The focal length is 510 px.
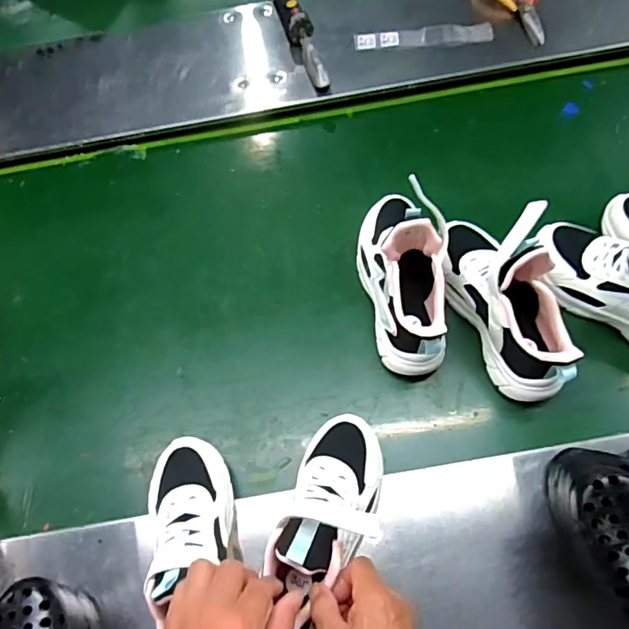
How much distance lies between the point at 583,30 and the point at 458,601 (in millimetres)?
838

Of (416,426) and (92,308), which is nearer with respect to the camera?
(416,426)

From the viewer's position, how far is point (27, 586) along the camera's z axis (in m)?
0.418

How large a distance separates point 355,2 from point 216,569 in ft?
2.917

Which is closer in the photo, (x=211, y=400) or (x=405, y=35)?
(x=211, y=400)

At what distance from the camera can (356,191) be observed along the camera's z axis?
0.755 metres

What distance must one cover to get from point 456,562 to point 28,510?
502 millimetres

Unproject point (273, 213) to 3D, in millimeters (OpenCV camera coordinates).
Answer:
(-61, -147, 749)

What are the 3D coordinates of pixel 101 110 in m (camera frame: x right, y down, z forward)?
(-0.337, -0.321, 0.805)

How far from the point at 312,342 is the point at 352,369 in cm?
6.3

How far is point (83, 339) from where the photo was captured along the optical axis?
2.191 ft

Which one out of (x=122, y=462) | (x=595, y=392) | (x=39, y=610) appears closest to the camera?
(x=39, y=610)

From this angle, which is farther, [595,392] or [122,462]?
[595,392]

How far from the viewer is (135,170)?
789mm

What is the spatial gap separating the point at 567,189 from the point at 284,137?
42.6cm

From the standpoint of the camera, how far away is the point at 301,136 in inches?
31.14

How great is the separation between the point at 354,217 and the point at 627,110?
0.441m

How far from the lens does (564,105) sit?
0.811m

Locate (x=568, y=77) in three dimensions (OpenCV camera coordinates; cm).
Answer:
(38.5, -35.9, 82.0)

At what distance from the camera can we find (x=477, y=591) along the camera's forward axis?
20.14 inches

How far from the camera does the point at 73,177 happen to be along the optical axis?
0.785 meters

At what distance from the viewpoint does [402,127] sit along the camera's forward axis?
80.6cm

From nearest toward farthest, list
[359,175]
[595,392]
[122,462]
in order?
1. [122,462]
2. [595,392]
3. [359,175]
